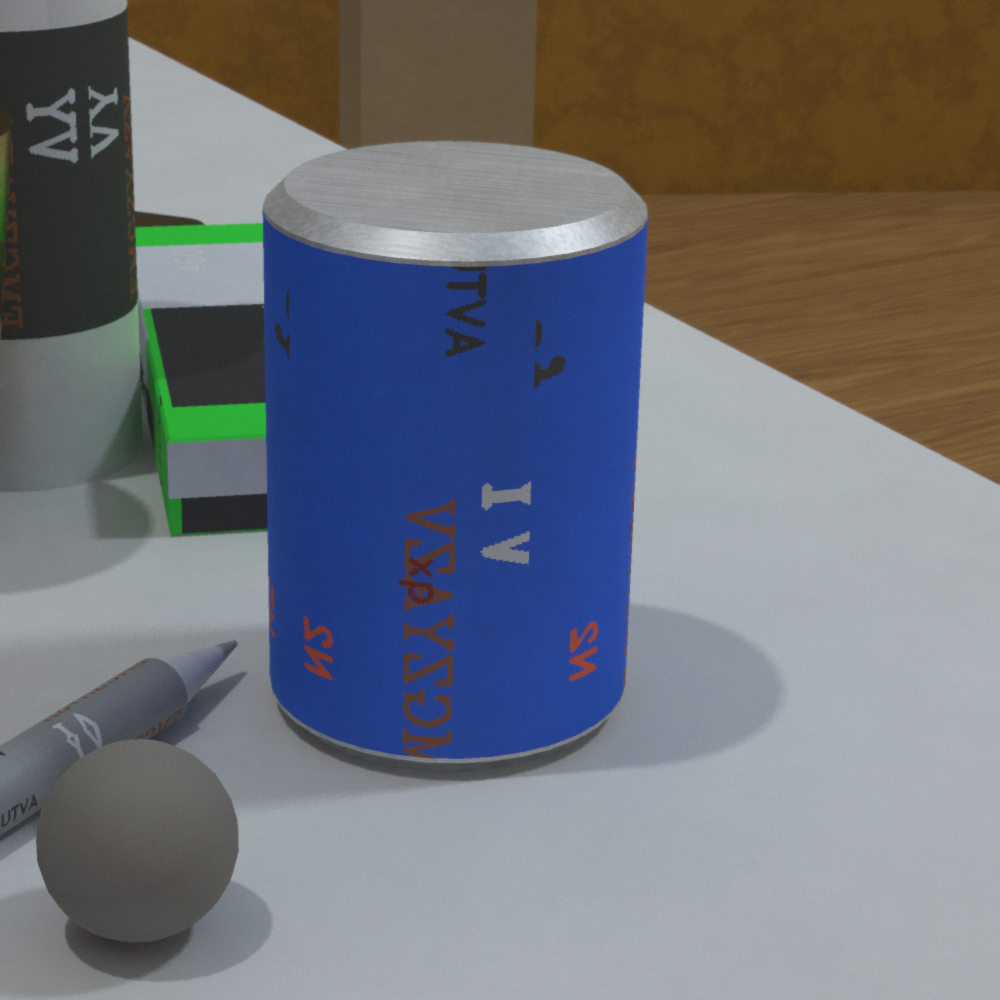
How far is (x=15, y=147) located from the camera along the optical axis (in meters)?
0.568

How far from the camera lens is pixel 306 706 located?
480 millimetres

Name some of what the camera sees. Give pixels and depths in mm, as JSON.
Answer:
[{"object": "ball", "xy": [137, 841], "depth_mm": 399}]

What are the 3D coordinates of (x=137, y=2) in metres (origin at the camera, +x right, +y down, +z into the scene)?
(-0.550, -0.754, 3.661)

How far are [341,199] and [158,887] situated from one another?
0.439 ft

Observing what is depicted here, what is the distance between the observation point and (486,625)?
460 mm

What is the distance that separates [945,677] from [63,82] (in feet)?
0.806

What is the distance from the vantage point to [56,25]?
0.562m

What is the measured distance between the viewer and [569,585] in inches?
18.32

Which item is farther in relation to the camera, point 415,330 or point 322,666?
point 322,666

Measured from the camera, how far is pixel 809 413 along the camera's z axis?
0.666 metres

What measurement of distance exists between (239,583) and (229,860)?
150 mm

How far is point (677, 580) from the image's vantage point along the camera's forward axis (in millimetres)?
562

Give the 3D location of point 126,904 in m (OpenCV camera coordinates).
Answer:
(-0.062, 0.067, 0.401)

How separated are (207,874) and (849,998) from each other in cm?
11.0

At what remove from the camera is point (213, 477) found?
0.574 m

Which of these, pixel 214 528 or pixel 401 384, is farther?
pixel 214 528

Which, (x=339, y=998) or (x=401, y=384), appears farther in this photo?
(x=401, y=384)
